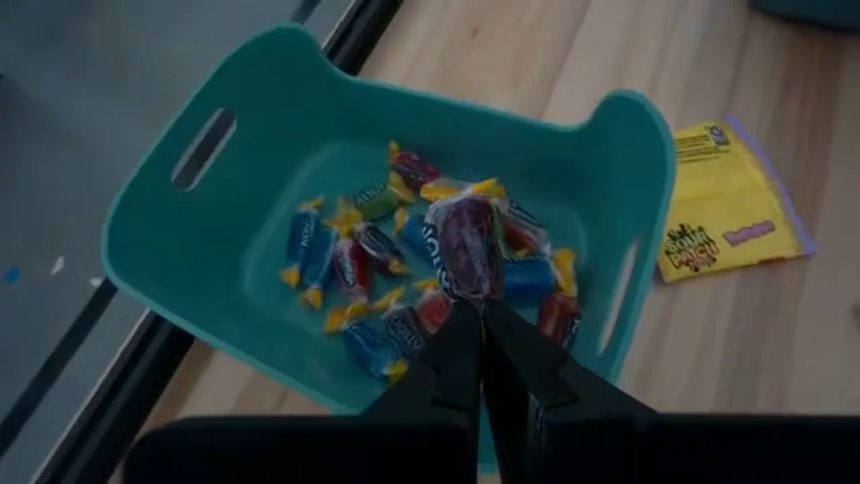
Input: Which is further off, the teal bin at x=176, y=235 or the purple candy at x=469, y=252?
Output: teal bin
